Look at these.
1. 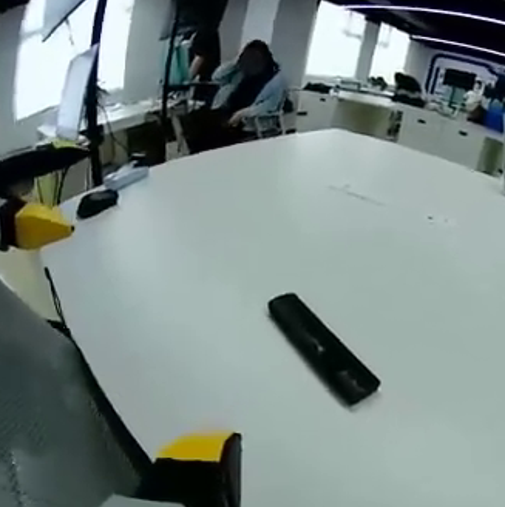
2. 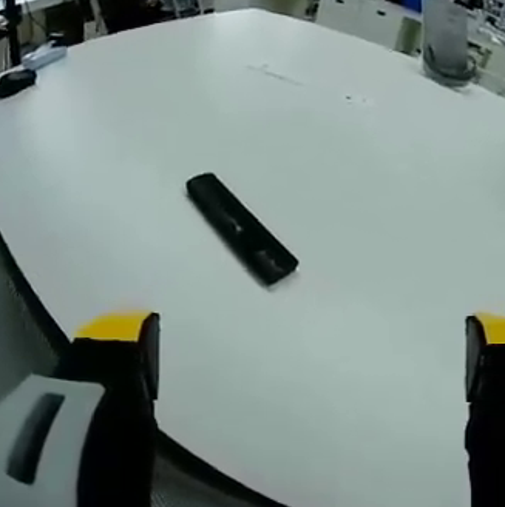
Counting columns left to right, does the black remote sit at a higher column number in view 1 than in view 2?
yes

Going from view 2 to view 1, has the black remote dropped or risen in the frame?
dropped

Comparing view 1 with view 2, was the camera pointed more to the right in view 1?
no

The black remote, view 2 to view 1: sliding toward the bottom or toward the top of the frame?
toward the bottom

